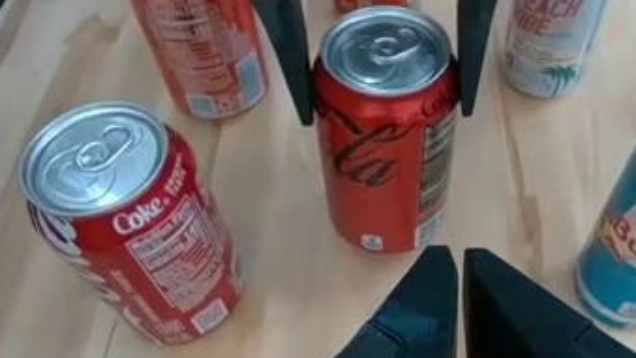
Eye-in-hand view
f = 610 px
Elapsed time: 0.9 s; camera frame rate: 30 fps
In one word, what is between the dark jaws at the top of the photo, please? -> Can
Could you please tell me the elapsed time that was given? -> The elapsed time given is 0.9 s.
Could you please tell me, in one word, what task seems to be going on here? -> Grasping
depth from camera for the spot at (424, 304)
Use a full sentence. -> The camera's distance to the spot at (424, 304) comes out to 7.9 cm.
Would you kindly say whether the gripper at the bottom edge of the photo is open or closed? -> The gripper at the bottom edge looks closed, or very nearly so.
